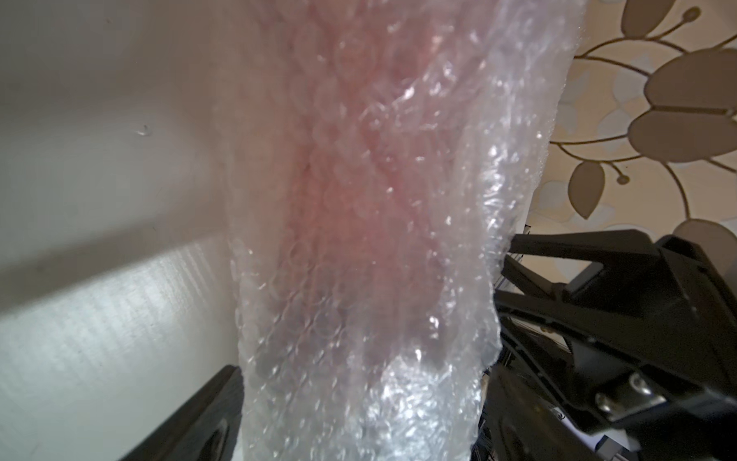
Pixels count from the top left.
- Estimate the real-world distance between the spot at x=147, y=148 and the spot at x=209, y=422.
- Roughly 8.7 cm
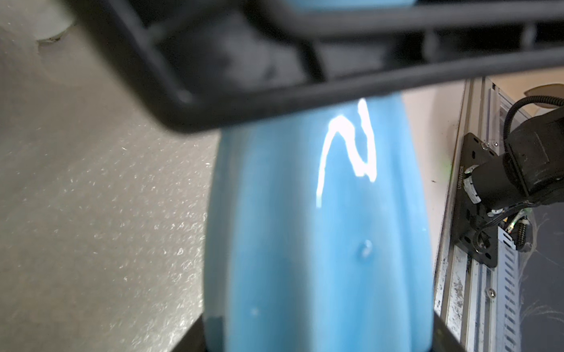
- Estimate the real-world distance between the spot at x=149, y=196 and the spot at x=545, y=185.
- Roughly 39.5 cm
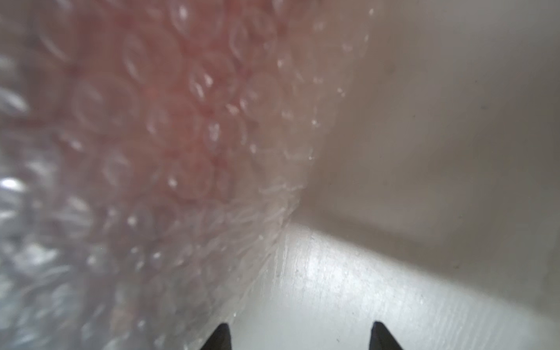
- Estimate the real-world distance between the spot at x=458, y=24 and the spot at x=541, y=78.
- Roughly 3.5 cm
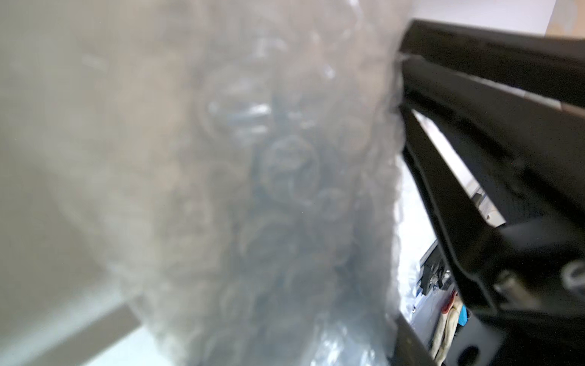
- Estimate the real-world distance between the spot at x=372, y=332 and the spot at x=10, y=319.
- Roughly 9.5 cm
